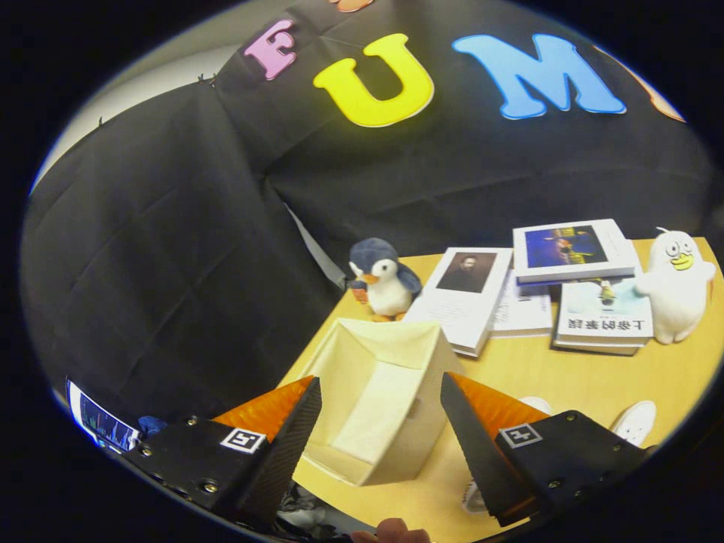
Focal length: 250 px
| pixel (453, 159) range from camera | 55.8 cm |
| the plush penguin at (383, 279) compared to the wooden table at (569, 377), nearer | The wooden table |
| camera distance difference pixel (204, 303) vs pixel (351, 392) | 35.9 cm |
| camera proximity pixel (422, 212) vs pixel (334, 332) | Pixel (334, 332) |
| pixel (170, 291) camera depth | 68.6 cm |
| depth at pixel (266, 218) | 101.7 cm |
